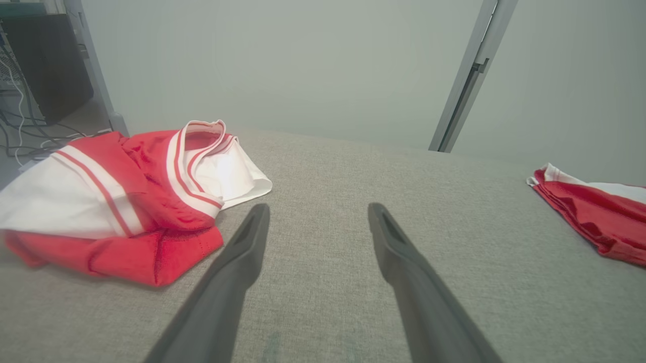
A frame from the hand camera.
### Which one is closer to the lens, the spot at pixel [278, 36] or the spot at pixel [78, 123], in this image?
The spot at pixel [278, 36].

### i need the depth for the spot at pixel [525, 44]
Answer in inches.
21.9 in.

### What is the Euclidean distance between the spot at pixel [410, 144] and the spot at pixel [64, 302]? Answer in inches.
28.4 in.

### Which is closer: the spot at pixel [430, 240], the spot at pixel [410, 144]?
The spot at pixel [430, 240].

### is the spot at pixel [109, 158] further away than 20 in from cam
No.

